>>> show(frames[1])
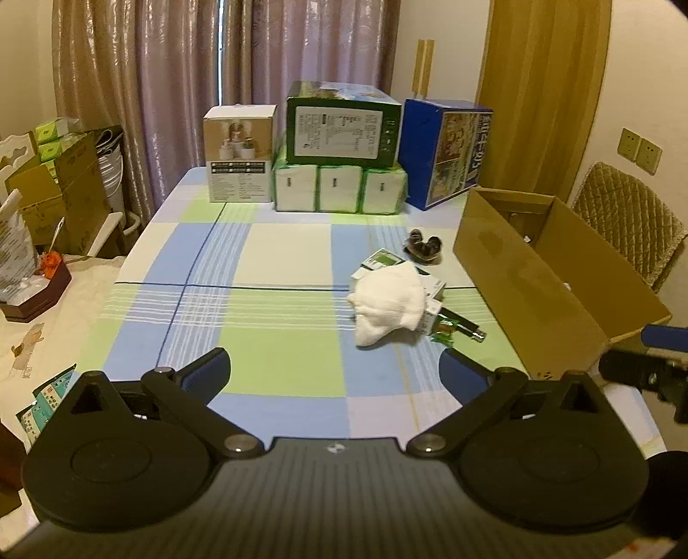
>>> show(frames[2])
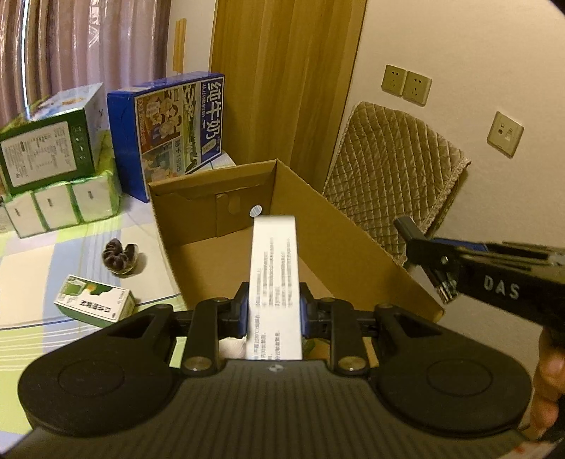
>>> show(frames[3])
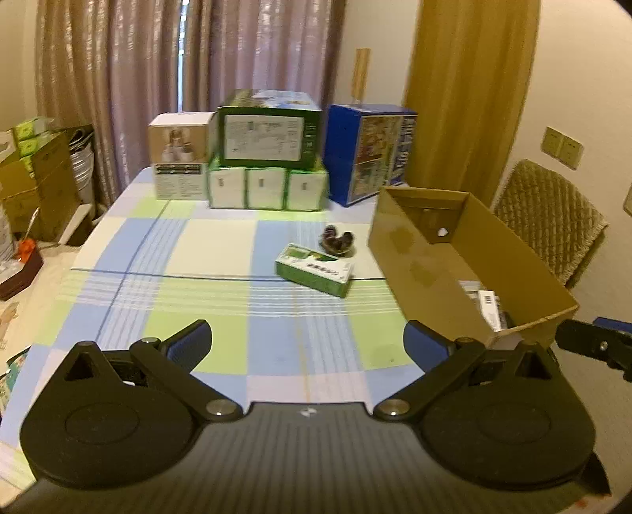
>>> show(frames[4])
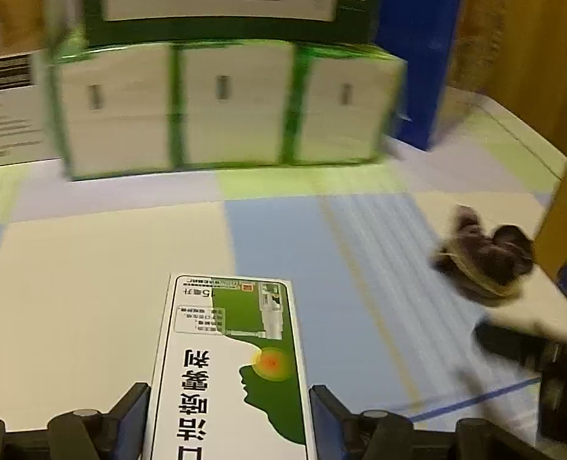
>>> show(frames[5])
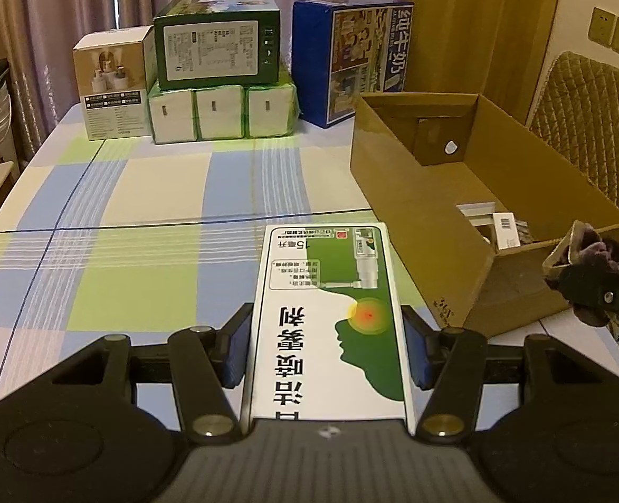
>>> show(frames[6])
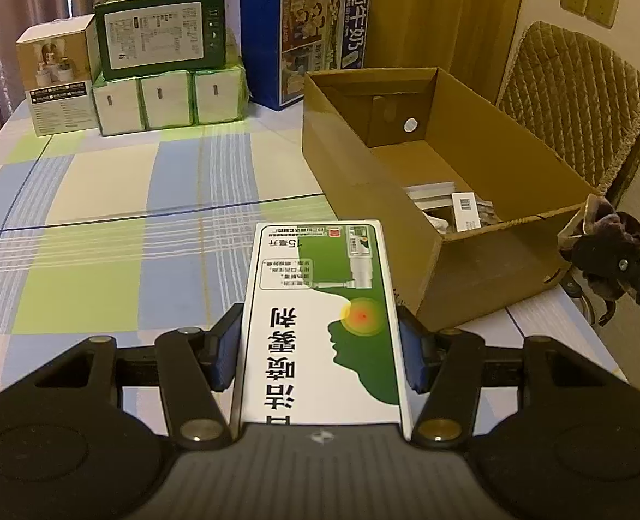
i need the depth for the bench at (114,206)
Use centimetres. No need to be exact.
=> 48 cm
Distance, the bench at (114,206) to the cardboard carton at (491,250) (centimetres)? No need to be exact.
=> 44 cm
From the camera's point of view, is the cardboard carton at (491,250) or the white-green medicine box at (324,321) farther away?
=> The cardboard carton
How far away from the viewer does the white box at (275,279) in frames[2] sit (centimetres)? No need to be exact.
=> 13 cm
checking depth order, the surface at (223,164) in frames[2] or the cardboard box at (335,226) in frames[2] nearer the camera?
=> The cardboard box at (335,226) in frames[2]
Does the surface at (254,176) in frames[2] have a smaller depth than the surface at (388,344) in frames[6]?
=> No
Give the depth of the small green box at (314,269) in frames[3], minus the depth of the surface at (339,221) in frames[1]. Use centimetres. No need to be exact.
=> -15 cm
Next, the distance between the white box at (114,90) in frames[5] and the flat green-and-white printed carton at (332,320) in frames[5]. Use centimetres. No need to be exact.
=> 64 cm
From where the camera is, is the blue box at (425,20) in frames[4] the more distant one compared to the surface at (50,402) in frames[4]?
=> Yes
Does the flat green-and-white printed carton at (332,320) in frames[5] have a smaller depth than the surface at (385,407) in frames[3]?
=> No
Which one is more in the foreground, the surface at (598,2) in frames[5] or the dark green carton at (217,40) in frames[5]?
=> The dark green carton at (217,40) in frames[5]
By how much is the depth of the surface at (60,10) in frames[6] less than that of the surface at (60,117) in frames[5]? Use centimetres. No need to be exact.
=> 35 cm
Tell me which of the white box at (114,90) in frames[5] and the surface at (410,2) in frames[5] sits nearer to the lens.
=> The white box at (114,90) in frames[5]
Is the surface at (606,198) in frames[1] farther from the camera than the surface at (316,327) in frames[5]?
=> Yes
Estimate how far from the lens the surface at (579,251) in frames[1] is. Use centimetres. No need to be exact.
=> 46 cm
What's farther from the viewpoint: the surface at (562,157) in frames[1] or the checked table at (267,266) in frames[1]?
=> The surface at (562,157) in frames[1]
